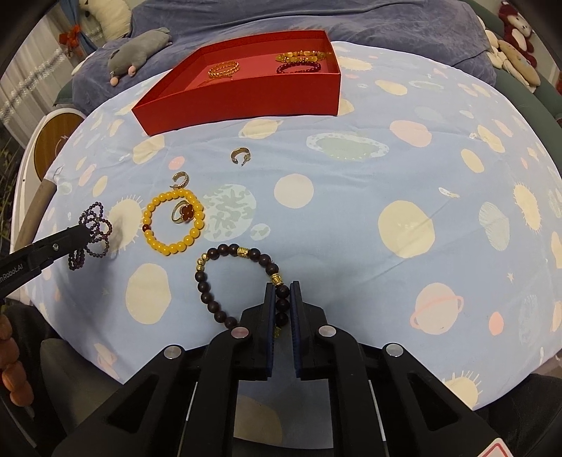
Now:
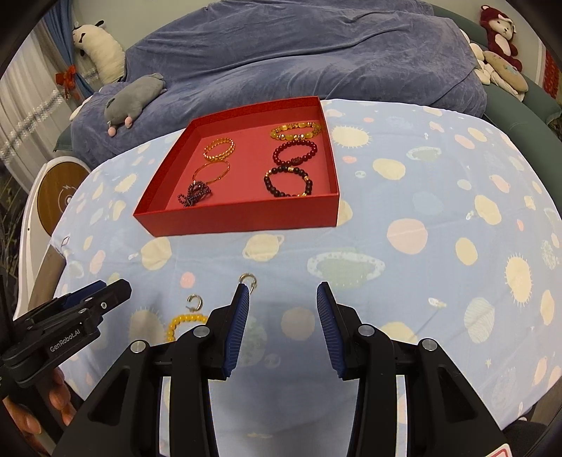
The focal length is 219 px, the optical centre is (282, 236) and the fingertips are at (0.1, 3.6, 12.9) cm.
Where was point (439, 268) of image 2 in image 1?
[447, 165]
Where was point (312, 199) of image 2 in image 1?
[314, 76]
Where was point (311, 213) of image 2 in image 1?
[312, 96]
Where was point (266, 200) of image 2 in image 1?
[268, 76]
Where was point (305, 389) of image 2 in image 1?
[300, 269]
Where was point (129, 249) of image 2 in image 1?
[121, 152]
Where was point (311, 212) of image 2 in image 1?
[312, 96]
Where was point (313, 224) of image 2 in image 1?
[313, 111]
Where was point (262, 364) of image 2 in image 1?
[247, 236]
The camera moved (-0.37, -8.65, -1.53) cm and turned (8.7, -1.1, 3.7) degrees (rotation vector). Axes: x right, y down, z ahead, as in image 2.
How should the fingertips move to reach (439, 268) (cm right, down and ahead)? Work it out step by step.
Match in image 1: (447, 165)
Lens distortion: too large to triangulate
Depth ≈ 17.7 cm
Right of the camera ≈ 15.9 cm
Down from the camera ≈ 3.2 cm
From the fingertips = (right, down, depth) - fingertips = (15.9, 3.2, 17.7) - (0.1, 3.6, 12.9) = (15.8, -0.4, 4.8) cm
Is that point where the fingertips would close? no
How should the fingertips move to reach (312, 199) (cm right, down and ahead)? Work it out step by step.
Match in image 1: (314, 76)
Lens distortion: too large to triangulate
Depth ≈ 19.1 cm
Right of the camera = (x - centre x) · depth / focal length = (312 - 282) · 19.1 / 219 = 2.6 cm
Down from the camera = (y - centre y) · depth / focal length = (199 - 236) · 19.1 / 219 = -3.2 cm
From the fingertips = (right, down, depth) - fingertips = (2.6, -3.2, 19.1) - (0.1, 3.6, 12.9) = (2.5, -6.8, 6.2) cm
Is that point where the fingertips would close? no
